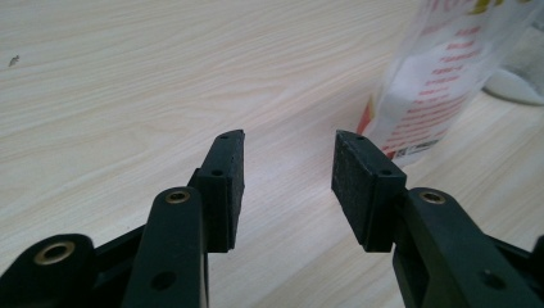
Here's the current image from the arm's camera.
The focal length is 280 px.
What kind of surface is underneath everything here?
It is a pale surface with a wood-grain pattern.
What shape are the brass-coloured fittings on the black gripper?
They are round, like small rings.
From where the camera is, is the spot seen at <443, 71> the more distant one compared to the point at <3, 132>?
No
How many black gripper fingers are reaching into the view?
There are two black gripper fingers.
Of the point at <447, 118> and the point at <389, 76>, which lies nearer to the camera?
Looks like the point at <389, 76>.
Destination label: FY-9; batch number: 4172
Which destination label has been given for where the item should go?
The destination label is FY-9.
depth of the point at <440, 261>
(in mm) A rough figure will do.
The depth is 55 mm.
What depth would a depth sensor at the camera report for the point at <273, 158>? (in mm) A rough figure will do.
203 mm from the camera.
